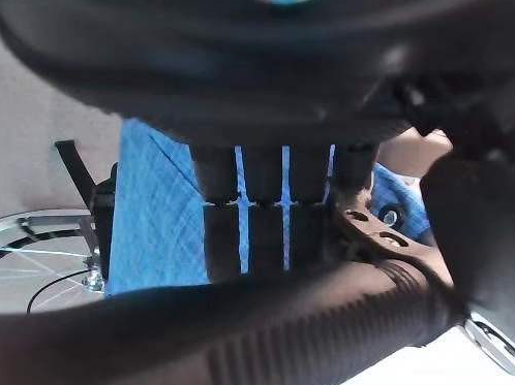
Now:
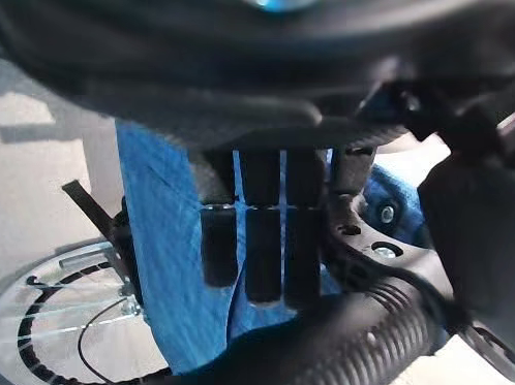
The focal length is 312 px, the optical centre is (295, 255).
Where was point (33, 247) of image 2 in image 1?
[3, 202]
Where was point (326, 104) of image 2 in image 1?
on the gripper
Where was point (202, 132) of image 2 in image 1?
on the gripper
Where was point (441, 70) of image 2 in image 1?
on the gripper
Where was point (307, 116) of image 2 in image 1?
on the gripper
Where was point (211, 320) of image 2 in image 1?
hidden
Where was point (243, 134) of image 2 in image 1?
on the gripper
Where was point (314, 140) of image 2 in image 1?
on the gripper
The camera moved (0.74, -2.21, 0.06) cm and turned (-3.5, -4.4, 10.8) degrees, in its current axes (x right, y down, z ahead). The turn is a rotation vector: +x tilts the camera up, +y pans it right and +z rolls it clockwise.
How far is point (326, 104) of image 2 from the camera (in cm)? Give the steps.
In image 1: it moves with the camera, so can't triangulate
Depth by eye ≈ 6.1 cm
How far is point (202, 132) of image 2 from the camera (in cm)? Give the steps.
In image 1: it moves with the camera, so can't triangulate
Depth by eye ≈ 6.8 cm
